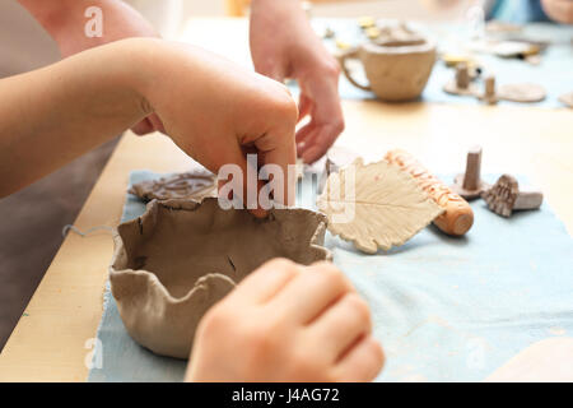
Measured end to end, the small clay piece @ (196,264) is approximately 16 centimetres.
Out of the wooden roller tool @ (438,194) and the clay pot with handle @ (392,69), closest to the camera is the wooden roller tool.
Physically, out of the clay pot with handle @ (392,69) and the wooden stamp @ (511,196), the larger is the clay pot with handle.
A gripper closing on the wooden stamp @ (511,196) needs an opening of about 3 centimetres.
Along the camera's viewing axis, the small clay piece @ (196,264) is 65 centimetres out.
